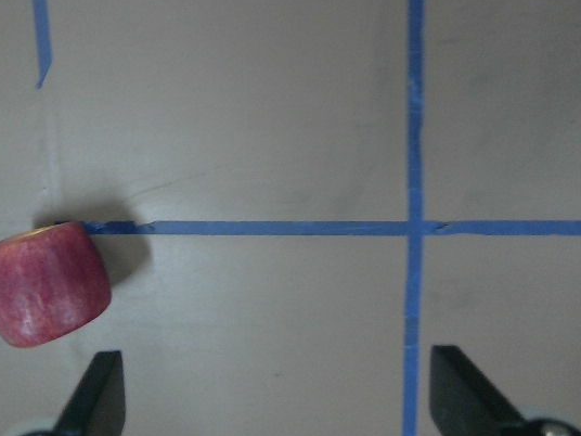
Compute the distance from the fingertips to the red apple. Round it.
That's about 19 centimeters.
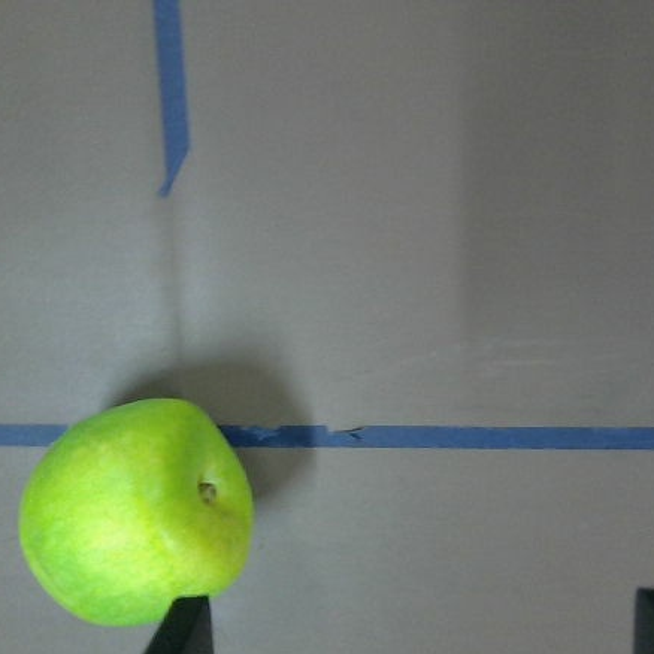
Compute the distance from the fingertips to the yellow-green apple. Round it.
That's about 12 centimeters.
